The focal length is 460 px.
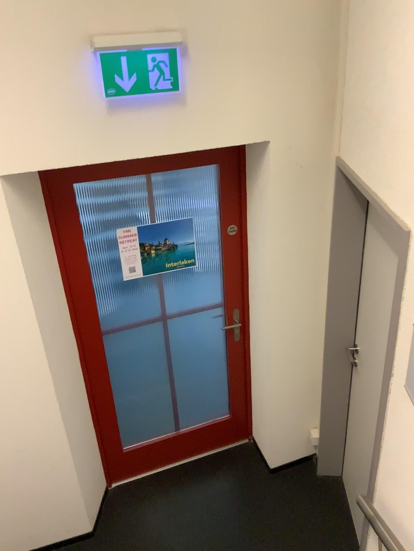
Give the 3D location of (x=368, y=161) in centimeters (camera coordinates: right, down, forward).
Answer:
(57, -38, 161)

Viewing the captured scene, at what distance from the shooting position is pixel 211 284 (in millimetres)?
2721

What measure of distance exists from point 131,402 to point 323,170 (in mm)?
1818

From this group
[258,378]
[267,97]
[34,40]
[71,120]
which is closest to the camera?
[34,40]

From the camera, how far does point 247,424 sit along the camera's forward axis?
3188 millimetres

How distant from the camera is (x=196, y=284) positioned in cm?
268

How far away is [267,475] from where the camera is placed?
116 inches

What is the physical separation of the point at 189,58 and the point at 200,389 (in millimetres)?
2039

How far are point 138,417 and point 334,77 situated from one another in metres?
2.45

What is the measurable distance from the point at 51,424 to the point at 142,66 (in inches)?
66.9

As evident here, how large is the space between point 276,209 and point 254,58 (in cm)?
68

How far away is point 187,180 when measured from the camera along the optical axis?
242cm

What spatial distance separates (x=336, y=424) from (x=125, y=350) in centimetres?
134

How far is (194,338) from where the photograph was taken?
111 inches

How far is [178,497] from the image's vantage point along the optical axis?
284 centimetres

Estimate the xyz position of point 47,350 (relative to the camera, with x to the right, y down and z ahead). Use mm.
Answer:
(-731, 376, 2117)

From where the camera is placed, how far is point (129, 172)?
2.26 m

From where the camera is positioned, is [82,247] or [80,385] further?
[80,385]

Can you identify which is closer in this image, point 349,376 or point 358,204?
point 358,204

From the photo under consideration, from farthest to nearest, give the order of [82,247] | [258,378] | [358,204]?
[258,378] → [82,247] → [358,204]

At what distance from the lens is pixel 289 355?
266 centimetres

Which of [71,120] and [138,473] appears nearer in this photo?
[71,120]

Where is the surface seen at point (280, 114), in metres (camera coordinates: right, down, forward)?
(0.33, -0.70, 2.05)
